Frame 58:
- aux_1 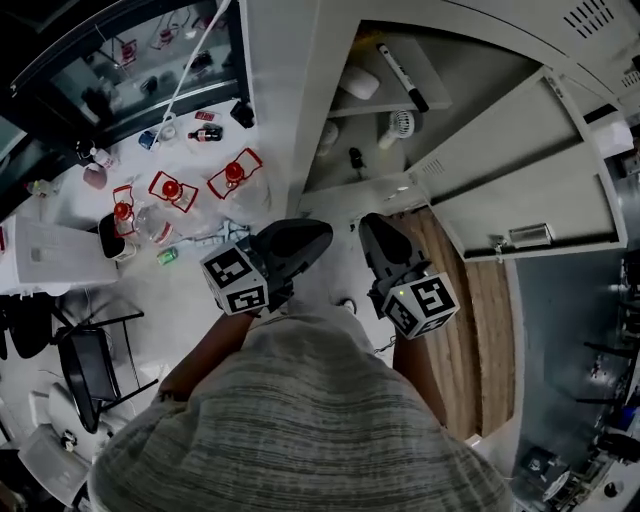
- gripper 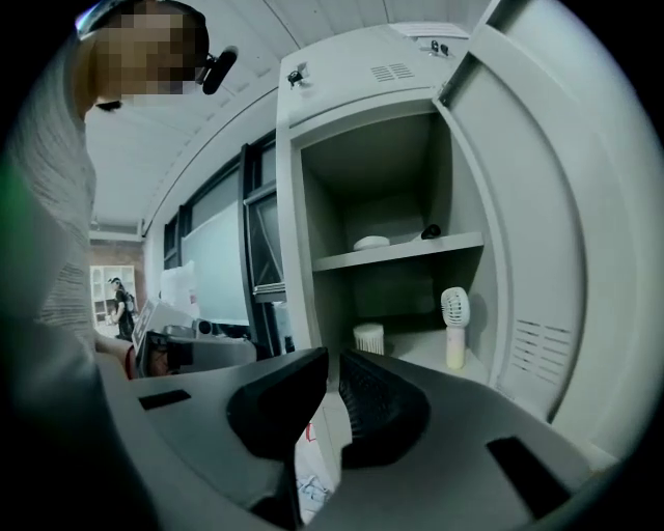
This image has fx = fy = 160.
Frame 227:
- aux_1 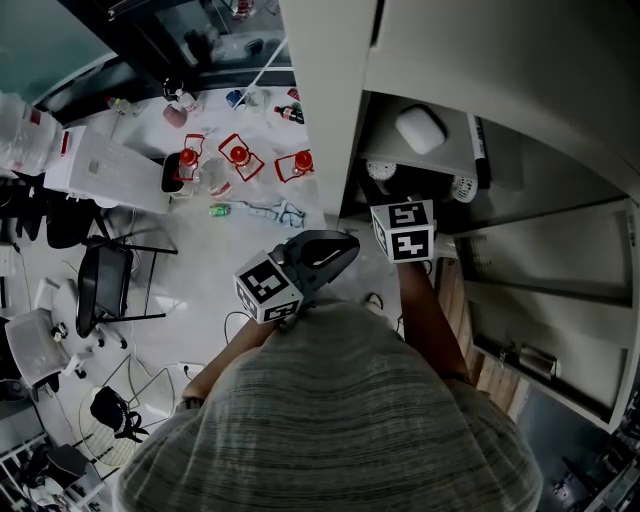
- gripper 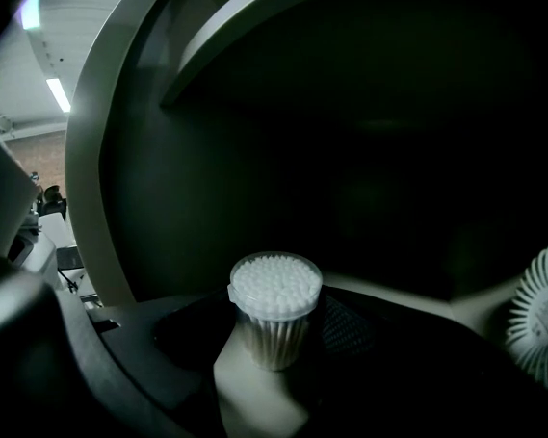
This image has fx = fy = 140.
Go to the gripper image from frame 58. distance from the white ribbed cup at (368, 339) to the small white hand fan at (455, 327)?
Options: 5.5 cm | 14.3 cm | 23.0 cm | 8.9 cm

14.3 cm

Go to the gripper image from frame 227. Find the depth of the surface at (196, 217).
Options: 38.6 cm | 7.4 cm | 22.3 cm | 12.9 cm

12.9 cm

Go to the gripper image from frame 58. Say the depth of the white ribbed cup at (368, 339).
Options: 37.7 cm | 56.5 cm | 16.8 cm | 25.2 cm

25.2 cm

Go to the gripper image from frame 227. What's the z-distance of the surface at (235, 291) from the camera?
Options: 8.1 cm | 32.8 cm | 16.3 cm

8.1 cm

